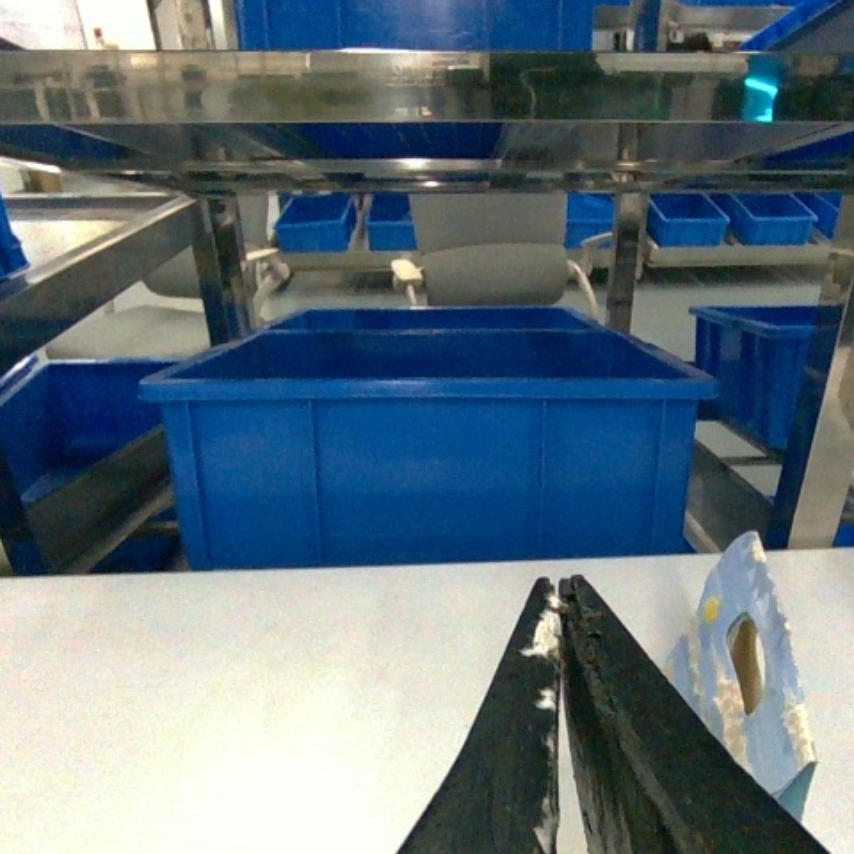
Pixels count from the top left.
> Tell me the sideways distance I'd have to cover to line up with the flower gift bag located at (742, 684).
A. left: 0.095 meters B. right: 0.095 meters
B
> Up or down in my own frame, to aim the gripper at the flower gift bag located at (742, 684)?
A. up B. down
B
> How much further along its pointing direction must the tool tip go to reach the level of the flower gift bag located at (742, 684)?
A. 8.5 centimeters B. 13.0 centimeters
B
